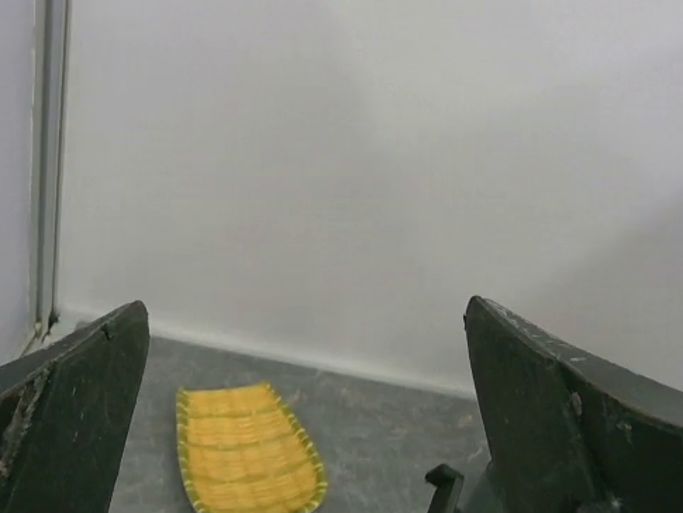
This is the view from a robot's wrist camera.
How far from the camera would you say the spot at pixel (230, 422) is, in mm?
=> 711 mm
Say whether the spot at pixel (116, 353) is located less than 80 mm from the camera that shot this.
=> no
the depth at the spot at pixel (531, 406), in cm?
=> 10.8 cm
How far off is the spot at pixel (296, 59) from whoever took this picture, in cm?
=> 68.2 cm
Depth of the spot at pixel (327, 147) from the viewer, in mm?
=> 738 mm
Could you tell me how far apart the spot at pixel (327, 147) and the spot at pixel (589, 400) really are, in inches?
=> 26.6 in
